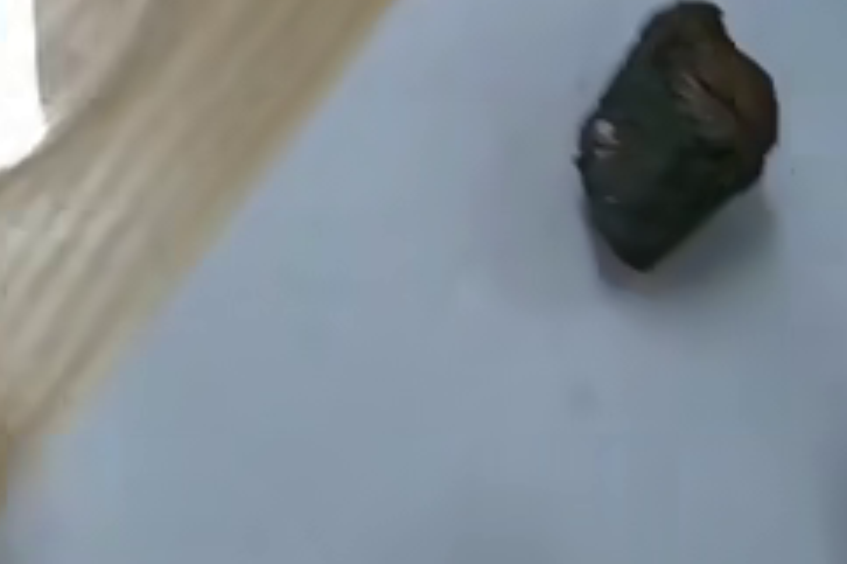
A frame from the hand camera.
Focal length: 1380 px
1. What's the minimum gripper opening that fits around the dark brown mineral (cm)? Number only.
2.3
